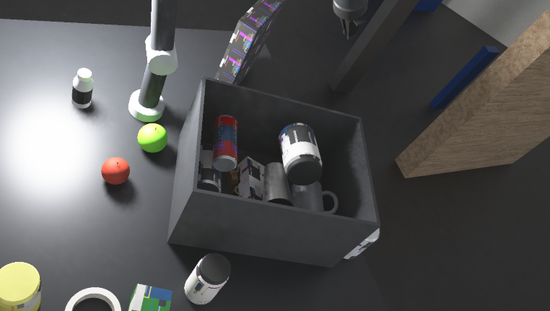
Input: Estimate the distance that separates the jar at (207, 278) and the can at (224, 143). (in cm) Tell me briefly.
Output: Straight line: 29.5 cm.
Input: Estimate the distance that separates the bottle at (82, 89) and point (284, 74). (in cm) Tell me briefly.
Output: Straight line: 151.9 cm.
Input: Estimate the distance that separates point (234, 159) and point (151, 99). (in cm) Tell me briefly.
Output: Straight line: 28.5 cm.
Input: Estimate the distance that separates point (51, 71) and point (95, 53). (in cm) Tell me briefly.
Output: Straight line: 13.0 cm.
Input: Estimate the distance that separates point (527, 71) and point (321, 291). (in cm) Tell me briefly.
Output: Straight line: 129.4 cm.
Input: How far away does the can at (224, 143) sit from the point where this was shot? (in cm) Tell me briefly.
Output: Looks like 104.2 cm.
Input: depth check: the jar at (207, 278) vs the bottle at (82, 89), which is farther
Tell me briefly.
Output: The bottle.
